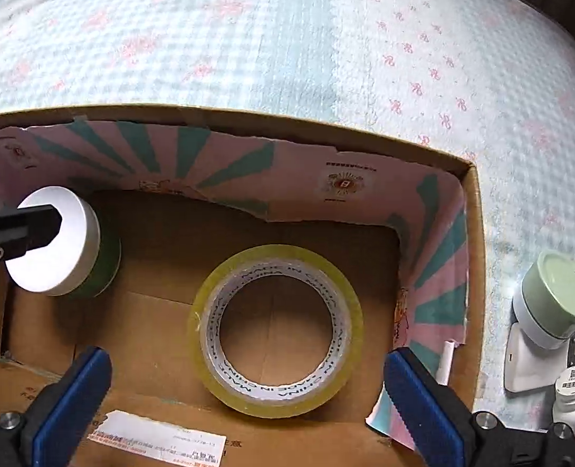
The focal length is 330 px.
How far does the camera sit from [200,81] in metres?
0.249

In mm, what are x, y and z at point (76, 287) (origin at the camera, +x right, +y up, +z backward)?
(-129, -32, -168)

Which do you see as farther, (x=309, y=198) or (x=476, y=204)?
(x=309, y=198)

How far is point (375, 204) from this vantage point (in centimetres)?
19.4

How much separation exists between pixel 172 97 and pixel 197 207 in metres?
0.105

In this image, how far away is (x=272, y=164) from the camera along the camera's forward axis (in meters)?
0.169

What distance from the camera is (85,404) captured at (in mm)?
75

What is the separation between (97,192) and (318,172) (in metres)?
0.164

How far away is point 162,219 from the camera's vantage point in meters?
0.214

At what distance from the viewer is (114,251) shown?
194 mm

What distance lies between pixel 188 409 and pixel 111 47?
34.0 centimetres

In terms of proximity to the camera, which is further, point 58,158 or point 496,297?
point 496,297

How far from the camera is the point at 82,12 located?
0.281 m

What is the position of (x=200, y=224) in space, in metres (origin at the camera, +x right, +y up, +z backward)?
(-0.059, 0.006, -0.215)

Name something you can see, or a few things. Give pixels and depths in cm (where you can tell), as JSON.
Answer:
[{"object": "yellow tape roll", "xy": [276, 328], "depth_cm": 19.9}, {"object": "white-lidded green jar", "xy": [60, 249], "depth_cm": 15.8}, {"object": "checked bedspread", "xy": [245, 30], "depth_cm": 26.9}, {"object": "pale green-lidded jar", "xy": [553, 302]}, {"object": "open cardboard box", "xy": [474, 236], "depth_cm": 13.9}]

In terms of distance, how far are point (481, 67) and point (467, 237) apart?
265mm

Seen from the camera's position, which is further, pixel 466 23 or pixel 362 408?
pixel 466 23

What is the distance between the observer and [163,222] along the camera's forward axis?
0.700 feet
